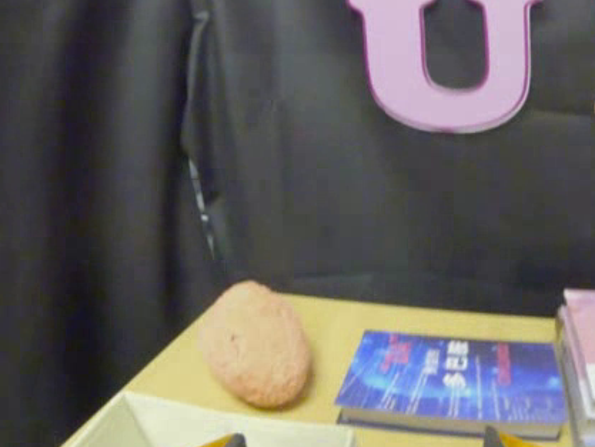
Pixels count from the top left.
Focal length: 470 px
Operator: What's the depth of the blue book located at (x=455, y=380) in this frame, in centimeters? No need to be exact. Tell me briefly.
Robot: The z-distance from the camera to the blue book located at (x=455, y=380) is 51 centimeters.
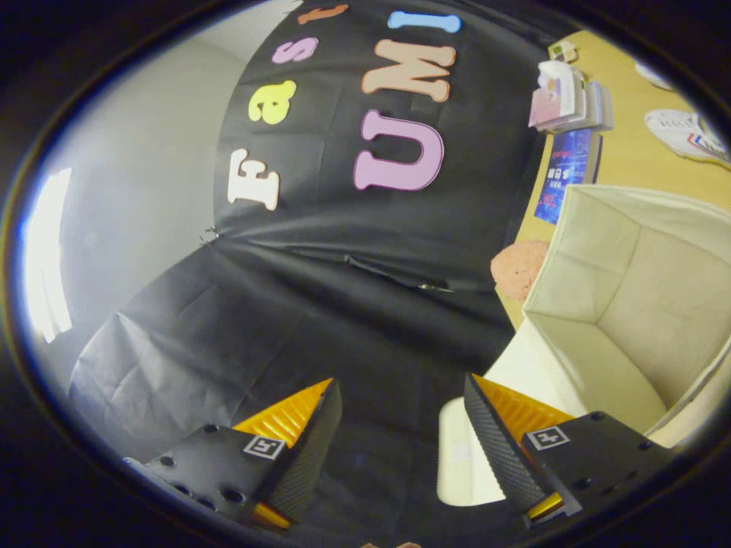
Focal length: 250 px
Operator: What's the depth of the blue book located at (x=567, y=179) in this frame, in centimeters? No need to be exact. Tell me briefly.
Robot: The z-distance from the camera to the blue book located at (x=567, y=179) is 38 centimeters.
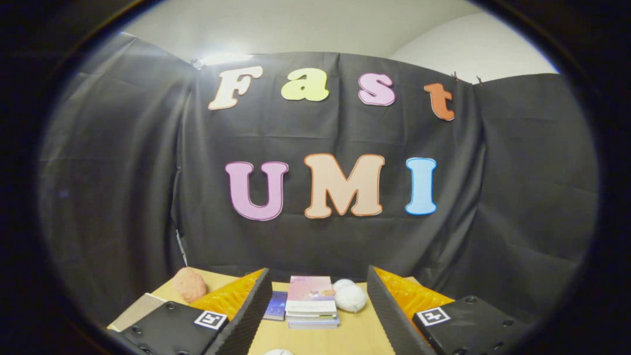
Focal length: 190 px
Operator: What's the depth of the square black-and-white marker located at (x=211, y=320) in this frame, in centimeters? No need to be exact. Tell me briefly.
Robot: The z-distance from the camera to the square black-and-white marker located at (x=211, y=320) is 6 centimeters.
